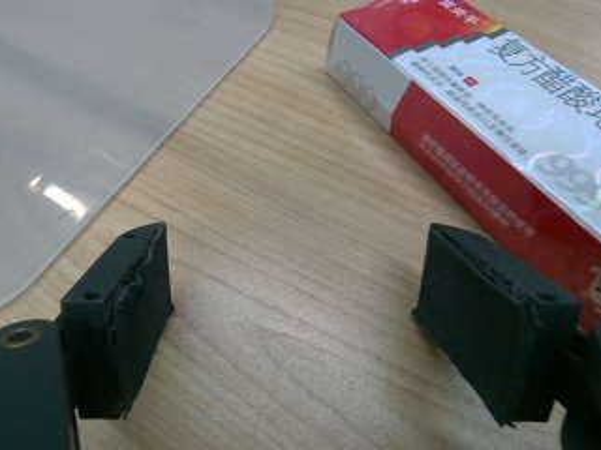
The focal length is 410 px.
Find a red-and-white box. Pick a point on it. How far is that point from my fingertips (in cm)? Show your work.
Where the fingertips would meet: at (292, 248), depth ≈ 11.2 cm
Red-and-white box: at (528, 143), depth ≈ 10.3 cm
Forward = object depth − fingertip depth = 10.3 − 11.2 = -0.9 cm
Right of the fingertips ≈ 6.0 cm
Down from the fingertips ≈ -2.7 cm
Distance = √(forward² + right² + down²) = √((-0.9)² + 6.0² + (-2.7)²) = 6.6 cm
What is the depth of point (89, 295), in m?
0.06
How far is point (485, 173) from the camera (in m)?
0.11
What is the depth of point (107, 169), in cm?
12.9
